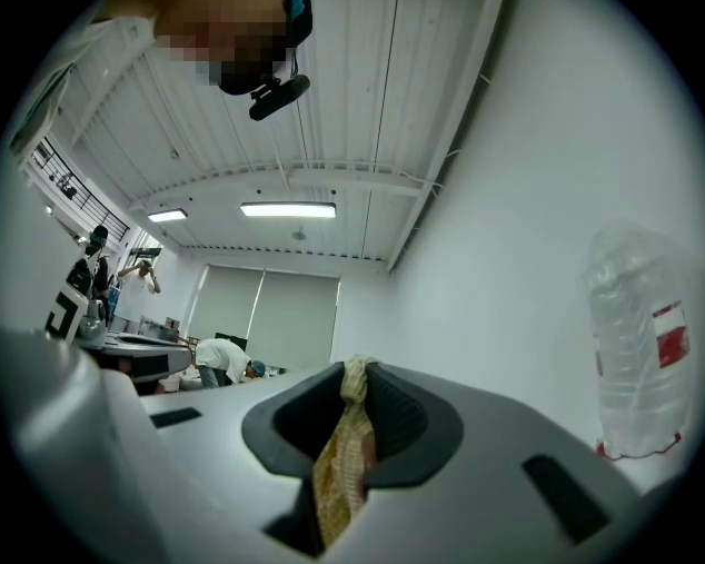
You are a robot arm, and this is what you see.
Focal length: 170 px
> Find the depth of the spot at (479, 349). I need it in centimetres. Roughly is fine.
Close to 85 cm.
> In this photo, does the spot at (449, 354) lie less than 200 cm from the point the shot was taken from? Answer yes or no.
yes
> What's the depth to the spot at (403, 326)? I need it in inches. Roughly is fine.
The camera is 99 in from the spot at (403, 326).
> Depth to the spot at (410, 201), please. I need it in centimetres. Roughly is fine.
Its depth is about 202 cm.
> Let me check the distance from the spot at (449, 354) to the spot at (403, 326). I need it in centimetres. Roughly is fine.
Somewhere around 136 cm.
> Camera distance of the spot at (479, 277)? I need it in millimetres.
Somewhere near 945 mm.
